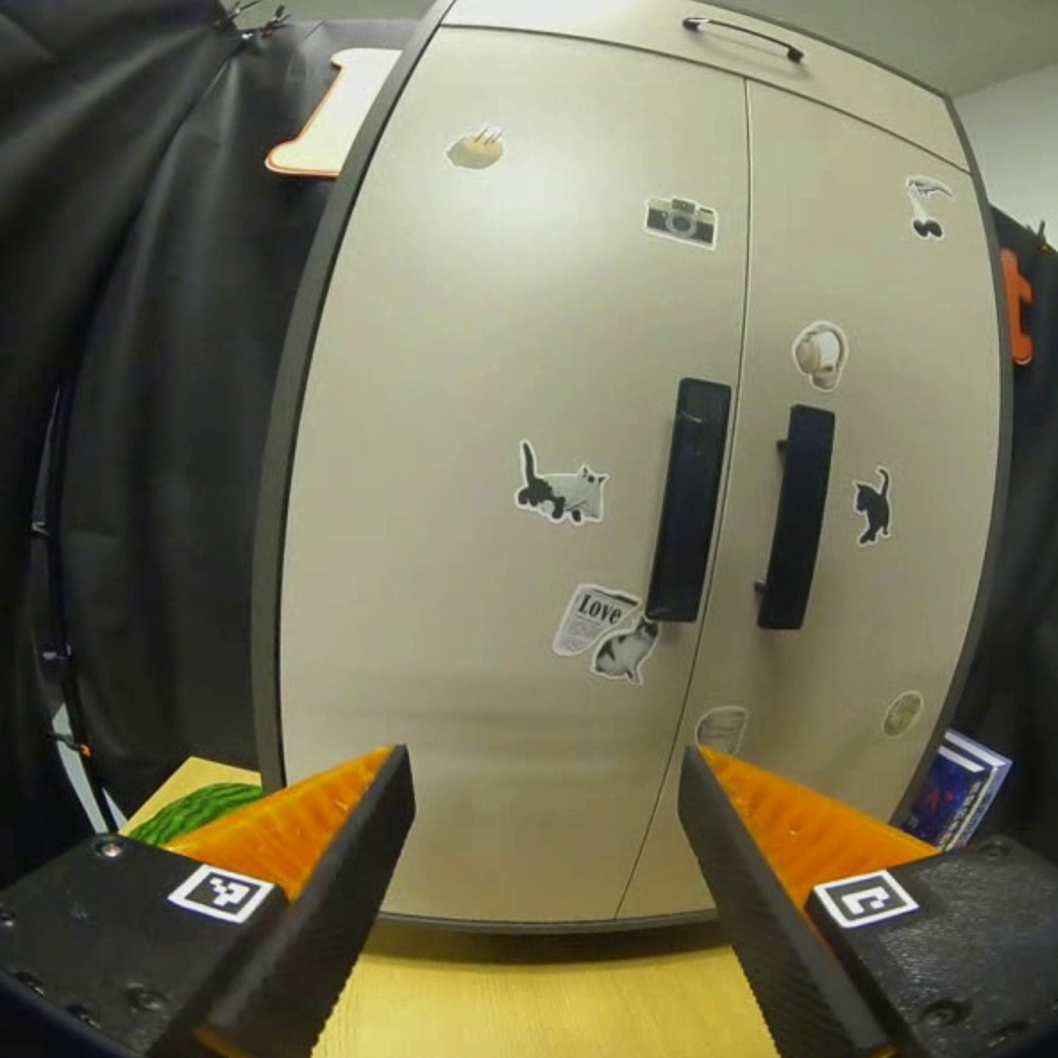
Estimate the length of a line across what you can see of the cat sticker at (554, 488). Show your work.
Real span ≈ 4.9 cm
Opposite edges: (520, 475), (603, 508)
Span in pixels = sqrt((603 - 520)^2 + (508 - 475)^2) = 89 px
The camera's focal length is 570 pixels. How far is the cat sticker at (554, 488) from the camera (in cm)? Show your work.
Depth = focal length * real span / span in pixels = 570 * 4.9 / 89 = 31.4 cm
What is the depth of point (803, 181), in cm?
30.5
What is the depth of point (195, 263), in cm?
55.8
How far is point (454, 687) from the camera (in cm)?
31.0
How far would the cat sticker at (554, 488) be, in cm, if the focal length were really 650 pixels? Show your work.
Depth = focal length * real span / span in pixels = 650 * 4.9 / 89 = 35.8 cm
